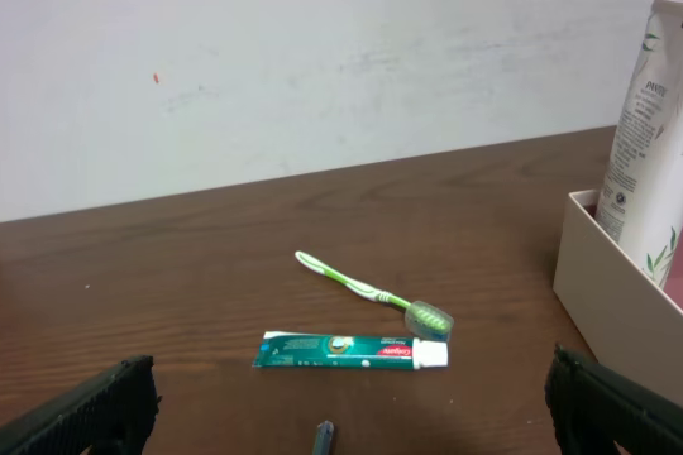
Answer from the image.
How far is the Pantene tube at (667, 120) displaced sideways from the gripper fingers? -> Right: 16.8 cm
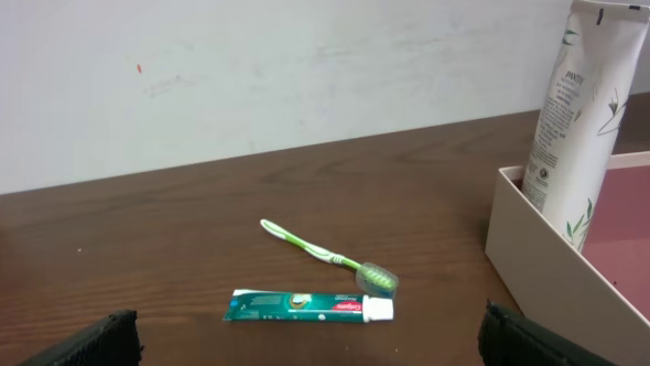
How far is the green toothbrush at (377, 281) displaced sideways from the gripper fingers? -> Right: 6.4 cm
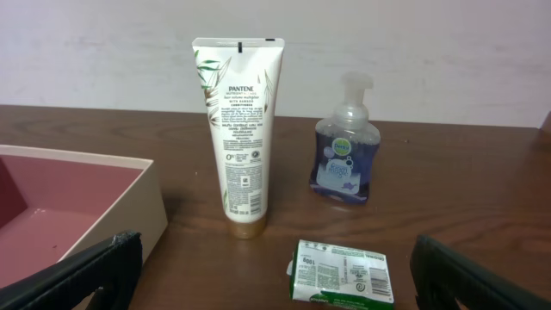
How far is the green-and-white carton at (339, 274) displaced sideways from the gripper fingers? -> Right: 5.8 cm
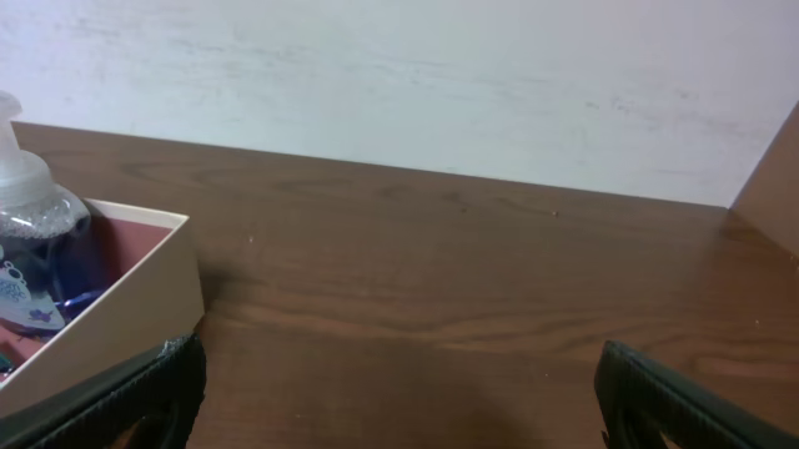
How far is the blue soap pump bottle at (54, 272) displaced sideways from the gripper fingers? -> Left: 20.9 cm
